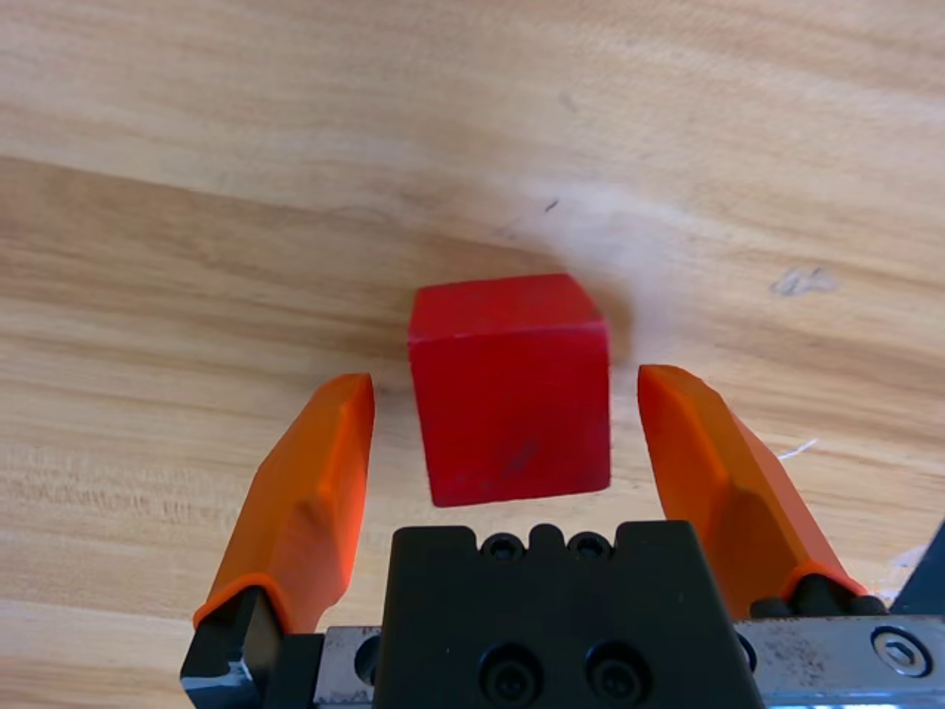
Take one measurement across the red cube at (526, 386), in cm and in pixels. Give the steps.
True span ~ 3.8 cm
Edge pixels: (417, 398), (608, 378)
Span in the image = sqrt((608 - 417)**2 + (398 - 378)**2) = 192 px
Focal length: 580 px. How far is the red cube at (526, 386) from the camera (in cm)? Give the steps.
Depth = focal length * true span / span in the image = 580 * 3.8 / 192 = 11.5 cm
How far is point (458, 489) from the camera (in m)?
0.123
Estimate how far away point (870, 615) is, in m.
0.079
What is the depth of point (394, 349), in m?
0.156
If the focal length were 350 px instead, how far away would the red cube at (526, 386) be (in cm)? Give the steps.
Depth = focal length * true span / span in the image = 350 * 3.8 / 192 = 6.9 cm
